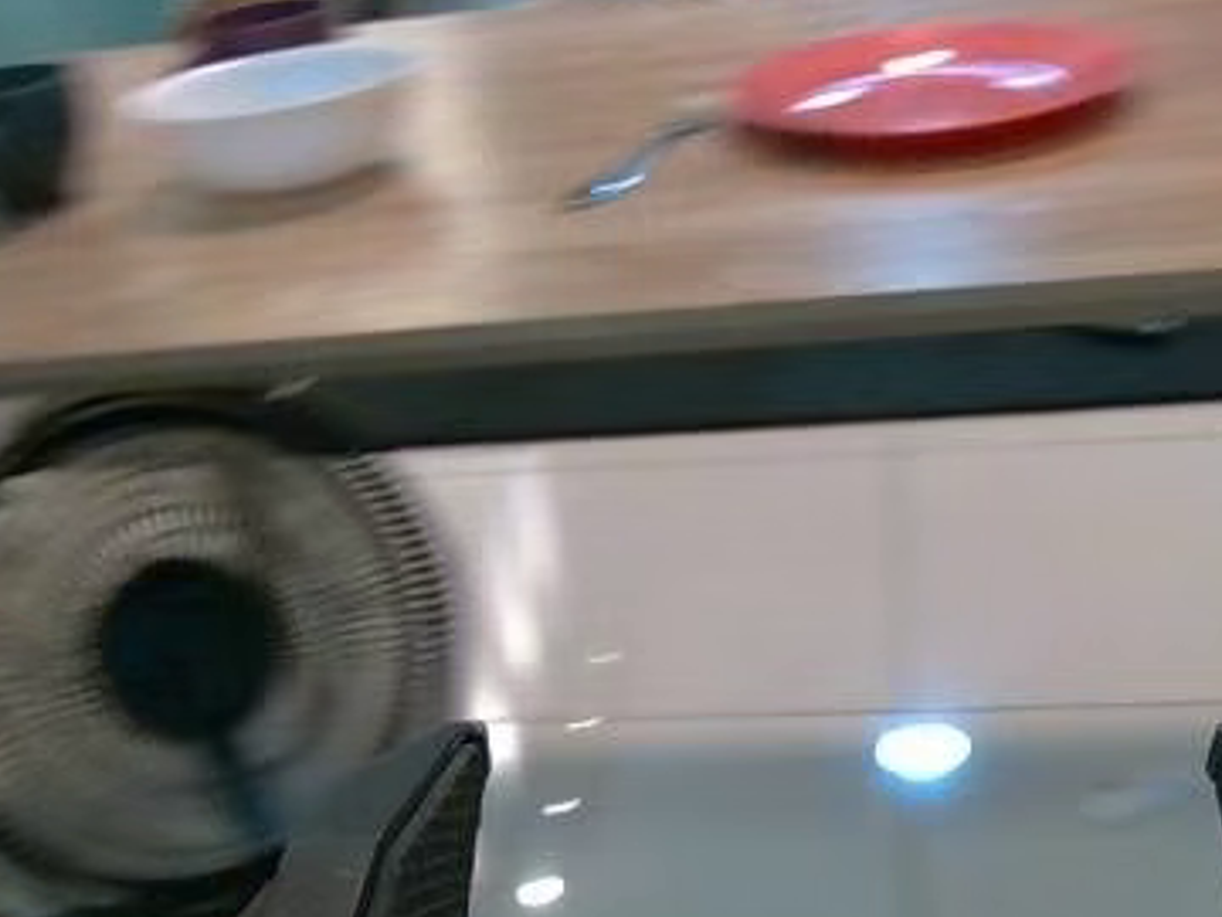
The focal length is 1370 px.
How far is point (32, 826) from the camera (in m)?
0.76
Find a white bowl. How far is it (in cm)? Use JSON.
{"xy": [273, 113], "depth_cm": 66.5}
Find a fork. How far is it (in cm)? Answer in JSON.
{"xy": [643, 154], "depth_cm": 67.5}
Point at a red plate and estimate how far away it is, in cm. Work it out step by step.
Pixel: (931, 86)
Opposite edges: (730, 98), (1127, 80)
Span in the image = √((1127 - 730)² + (98 - 80)²) = 397 px
True span ≈ 18.9 cm
Distance = focal length · true span / span in the image = 1370 · 18.9 / 397 = 65.2 cm
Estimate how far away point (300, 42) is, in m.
0.78
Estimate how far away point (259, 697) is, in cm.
77.9
